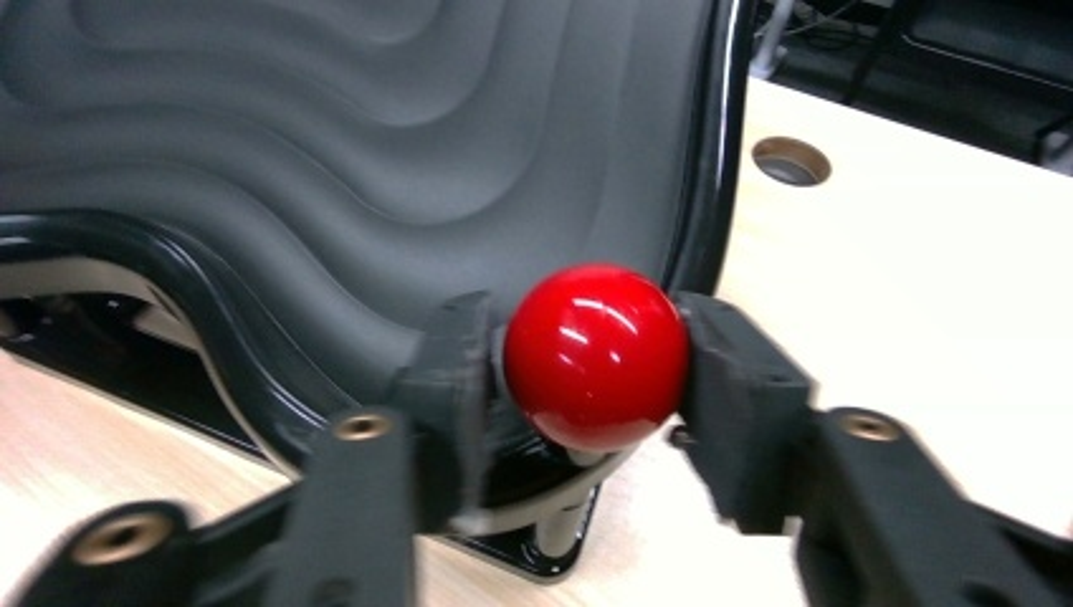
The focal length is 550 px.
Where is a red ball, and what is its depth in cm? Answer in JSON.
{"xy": [598, 340], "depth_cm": 9.0}
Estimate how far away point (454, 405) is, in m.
0.078
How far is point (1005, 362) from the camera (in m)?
0.264
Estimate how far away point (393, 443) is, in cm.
6.9
